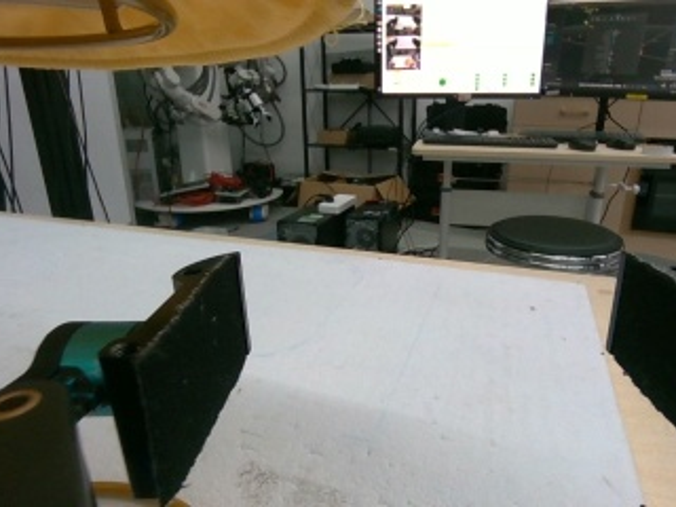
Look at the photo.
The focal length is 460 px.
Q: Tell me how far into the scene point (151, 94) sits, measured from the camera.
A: 9.6 feet
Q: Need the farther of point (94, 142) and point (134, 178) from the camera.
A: point (134, 178)
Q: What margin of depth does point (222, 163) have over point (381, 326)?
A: 9.3 feet
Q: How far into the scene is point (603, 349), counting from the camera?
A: 1.0 feet
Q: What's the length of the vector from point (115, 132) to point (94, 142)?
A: 0.5 feet
